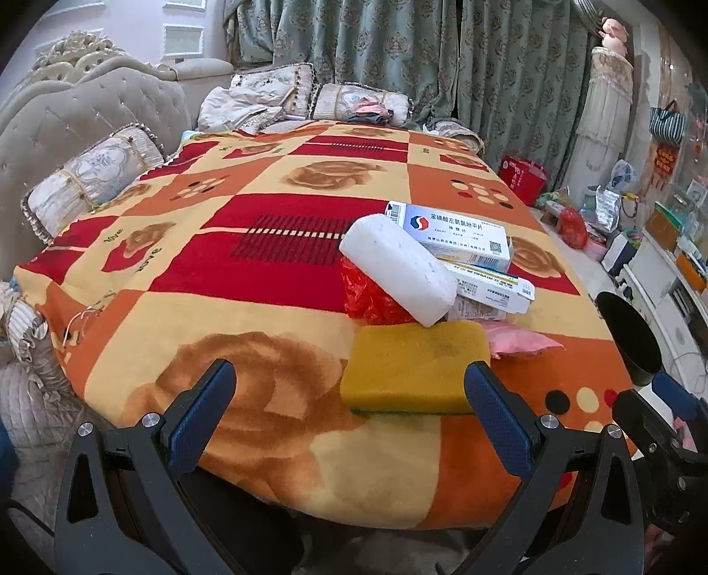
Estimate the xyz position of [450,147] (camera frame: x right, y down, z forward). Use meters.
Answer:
(0.377, -0.530, 0.876)

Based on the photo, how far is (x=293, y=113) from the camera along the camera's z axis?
1.550 meters

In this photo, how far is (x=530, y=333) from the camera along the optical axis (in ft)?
0.627

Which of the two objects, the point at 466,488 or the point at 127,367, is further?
the point at 127,367

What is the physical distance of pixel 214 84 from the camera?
1370 millimetres

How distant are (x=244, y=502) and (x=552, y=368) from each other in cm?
30.2

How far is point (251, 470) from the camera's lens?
14.8 cm

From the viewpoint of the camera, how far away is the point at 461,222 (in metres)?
0.251

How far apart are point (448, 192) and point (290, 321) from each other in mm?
433

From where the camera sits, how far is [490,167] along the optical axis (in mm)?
1968

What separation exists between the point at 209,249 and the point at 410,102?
175.7 cm

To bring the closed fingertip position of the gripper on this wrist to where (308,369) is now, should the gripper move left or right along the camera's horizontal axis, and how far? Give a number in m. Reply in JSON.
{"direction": "left", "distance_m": 0.033}

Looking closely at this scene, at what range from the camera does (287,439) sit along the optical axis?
166mm

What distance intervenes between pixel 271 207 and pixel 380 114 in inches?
49.32

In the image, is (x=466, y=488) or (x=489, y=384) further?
(x=466, y=488)

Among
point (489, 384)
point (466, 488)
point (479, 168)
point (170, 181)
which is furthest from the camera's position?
point (479, 168)

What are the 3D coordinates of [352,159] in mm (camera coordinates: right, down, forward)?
(5, -321, 620)

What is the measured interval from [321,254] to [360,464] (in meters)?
0.234

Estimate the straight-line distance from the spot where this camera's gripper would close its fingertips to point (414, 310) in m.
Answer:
0.071

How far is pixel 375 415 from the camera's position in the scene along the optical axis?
7.26 inches

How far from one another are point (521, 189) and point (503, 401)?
2379mm

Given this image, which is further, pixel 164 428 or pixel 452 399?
pixel 452 399

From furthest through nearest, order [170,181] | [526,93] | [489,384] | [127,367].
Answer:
1. [526,93]
2. [170,181]
3. [127,367]
4. [489,384]

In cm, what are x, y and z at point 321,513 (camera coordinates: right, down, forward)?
(-2.0, 15.1, 13.6)

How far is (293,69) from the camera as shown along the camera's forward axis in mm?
1507

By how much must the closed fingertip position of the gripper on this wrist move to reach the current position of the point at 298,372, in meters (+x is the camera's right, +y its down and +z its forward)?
(-0.041, 0.031, 0.077)

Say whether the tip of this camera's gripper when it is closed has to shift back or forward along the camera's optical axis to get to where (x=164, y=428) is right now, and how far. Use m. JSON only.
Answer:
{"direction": "back", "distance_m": 0.070}
